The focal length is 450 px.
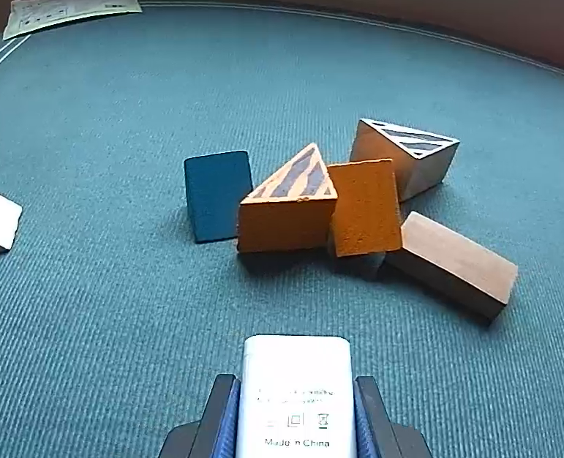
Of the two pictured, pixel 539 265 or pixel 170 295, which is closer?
pixel 170 295

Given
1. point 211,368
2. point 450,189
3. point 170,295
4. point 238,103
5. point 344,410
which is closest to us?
point 344,410

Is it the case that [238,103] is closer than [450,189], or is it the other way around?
[450,189]

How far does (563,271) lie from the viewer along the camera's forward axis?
8.46 inches

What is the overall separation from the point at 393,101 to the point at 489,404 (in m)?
0.234

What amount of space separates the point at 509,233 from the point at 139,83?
0.264 meters

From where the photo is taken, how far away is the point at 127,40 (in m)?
0.357

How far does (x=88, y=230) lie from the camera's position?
0.199 meters

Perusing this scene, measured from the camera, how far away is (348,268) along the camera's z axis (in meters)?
0.200

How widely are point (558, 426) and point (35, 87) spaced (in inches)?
15.15

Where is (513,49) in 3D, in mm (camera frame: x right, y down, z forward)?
(287, -232, 483)

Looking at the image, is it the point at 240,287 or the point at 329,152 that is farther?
the point at 329,152

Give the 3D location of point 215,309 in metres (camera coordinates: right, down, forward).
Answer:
(-0.027, 0.032, 0.177)

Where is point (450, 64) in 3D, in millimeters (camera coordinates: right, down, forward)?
(162, -164, 398)

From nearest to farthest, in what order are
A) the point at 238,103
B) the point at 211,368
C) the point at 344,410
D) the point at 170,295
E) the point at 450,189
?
1. the point at 344,410
2. the point at 211,368
3. the point at 170,295
4. the point at 450,189
5. the point at 238,103

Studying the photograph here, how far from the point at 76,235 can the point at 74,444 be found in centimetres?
10.0

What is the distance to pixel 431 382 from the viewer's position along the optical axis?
16.3 centimetres

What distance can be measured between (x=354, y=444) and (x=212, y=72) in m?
0.290

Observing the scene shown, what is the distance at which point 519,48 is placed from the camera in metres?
0.502

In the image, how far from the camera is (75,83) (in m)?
0.299

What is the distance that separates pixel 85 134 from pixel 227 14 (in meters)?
0.238

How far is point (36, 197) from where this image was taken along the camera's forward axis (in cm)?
21.2

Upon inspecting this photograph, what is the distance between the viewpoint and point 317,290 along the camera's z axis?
189 mm
